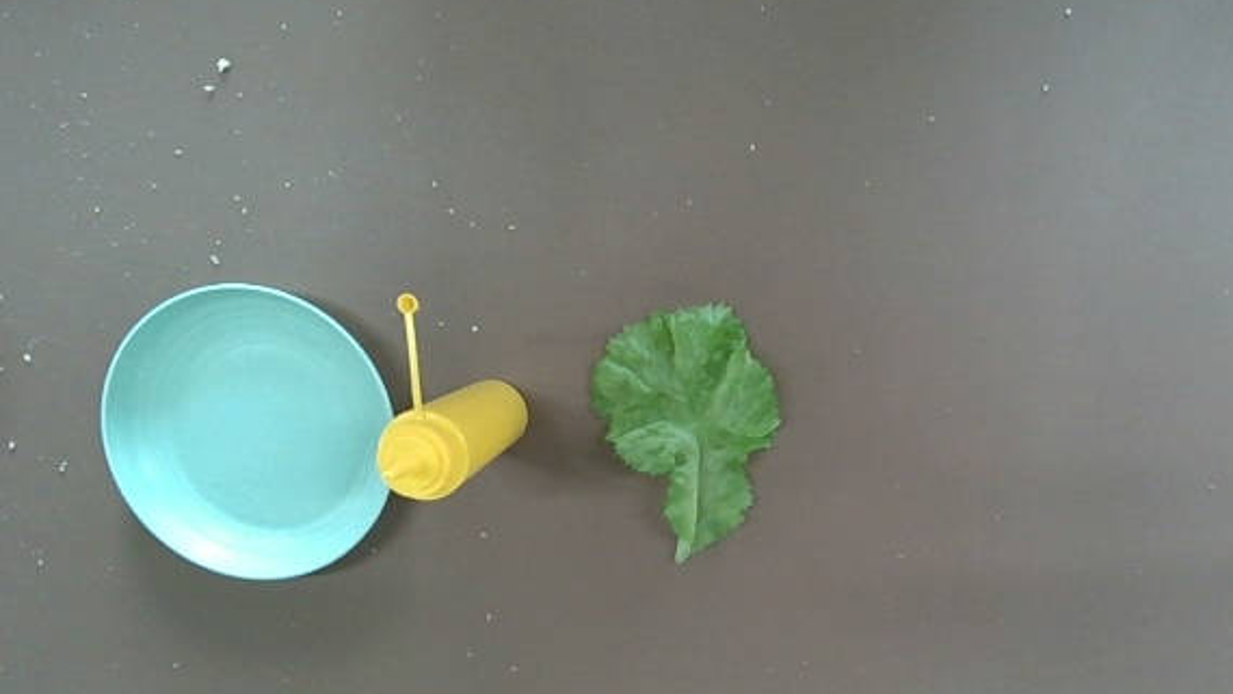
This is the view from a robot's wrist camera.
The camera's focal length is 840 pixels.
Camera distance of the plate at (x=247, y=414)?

56.5 centimeters, roughly.

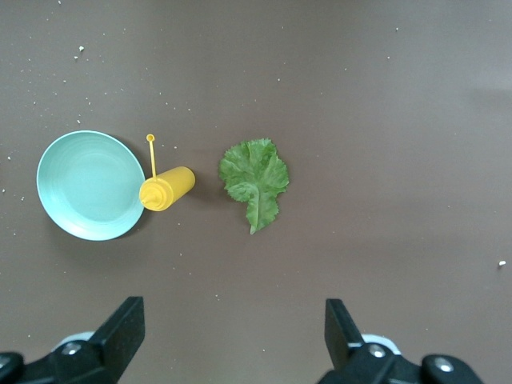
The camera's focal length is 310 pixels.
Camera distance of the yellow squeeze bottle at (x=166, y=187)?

42.1 centimeters, roughly.

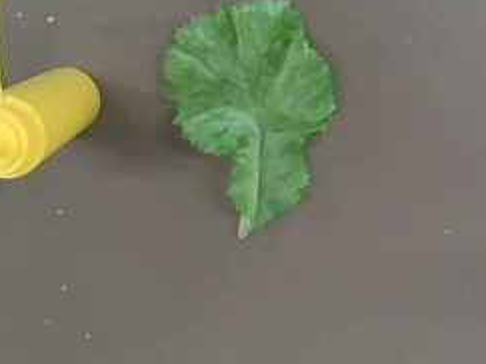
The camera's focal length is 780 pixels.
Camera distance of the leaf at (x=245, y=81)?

54.3 centimeters, roughly.

